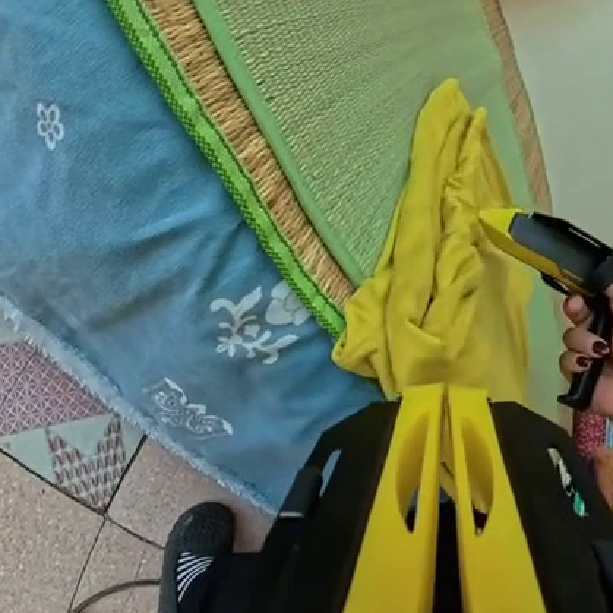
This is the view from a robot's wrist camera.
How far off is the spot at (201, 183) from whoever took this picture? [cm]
21.5 centimeters
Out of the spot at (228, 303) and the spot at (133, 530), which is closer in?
the spot at (228, 303)
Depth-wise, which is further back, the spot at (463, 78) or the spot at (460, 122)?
the spot at (463, 78)
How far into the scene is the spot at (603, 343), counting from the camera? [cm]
22.7 centimeters
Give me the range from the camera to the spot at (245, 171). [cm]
21.7 centimeters
